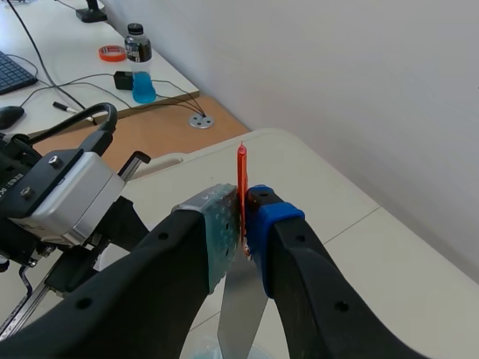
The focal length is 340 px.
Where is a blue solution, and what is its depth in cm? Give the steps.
Location: (142, 87)
Edge pixels: (140, 72), (145, 103)
Size in the image = √((145 - 140)² + (103 - 72)²) = 31 px
True size ≈ 9.1 cm
Depth = focal length × true size / size in the image = 340 × 9.1 / 31 = 99.8 cm
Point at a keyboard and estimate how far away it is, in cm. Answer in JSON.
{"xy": [9, 76], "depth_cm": 101.0}
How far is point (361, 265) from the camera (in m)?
0.492
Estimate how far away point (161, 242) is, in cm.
8.6
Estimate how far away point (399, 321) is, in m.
0.442
